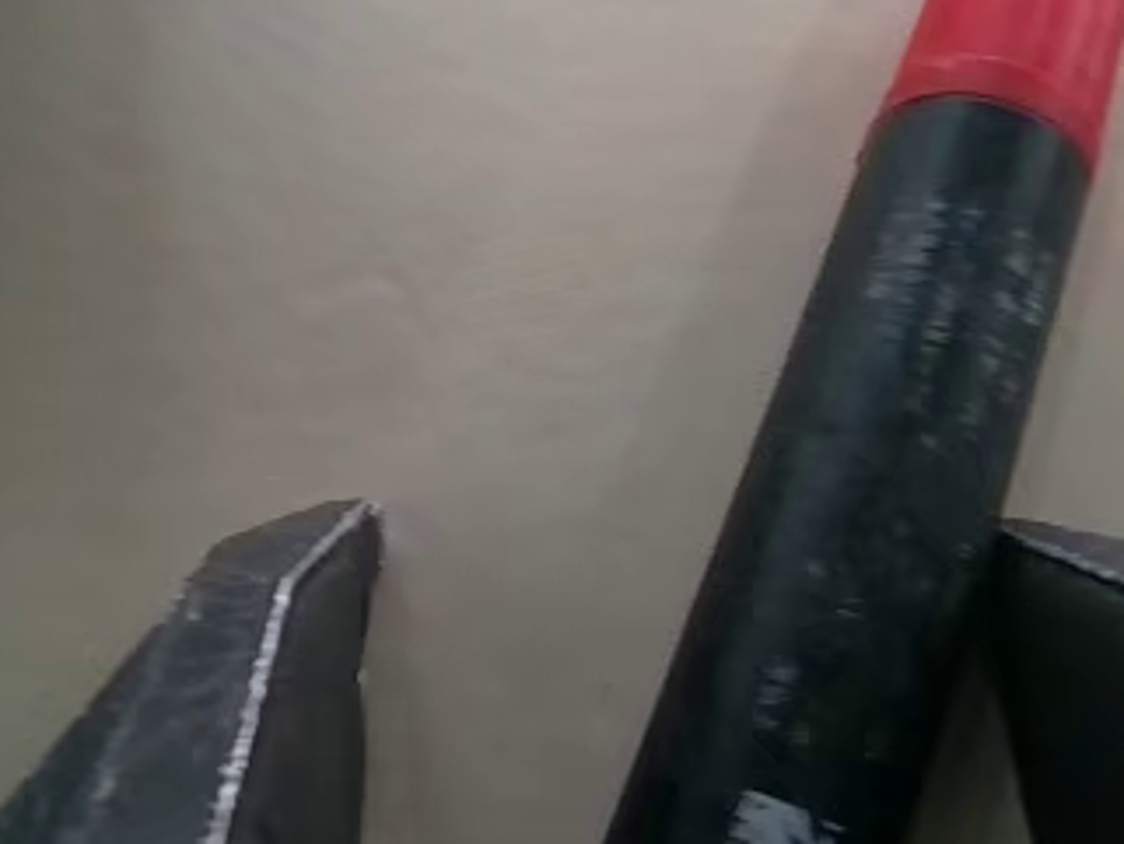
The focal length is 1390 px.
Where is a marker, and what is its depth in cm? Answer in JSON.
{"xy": [761, 824], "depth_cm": 7.9}
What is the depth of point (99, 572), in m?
0.101
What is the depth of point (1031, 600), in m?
0.088
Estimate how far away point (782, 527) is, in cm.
8.8
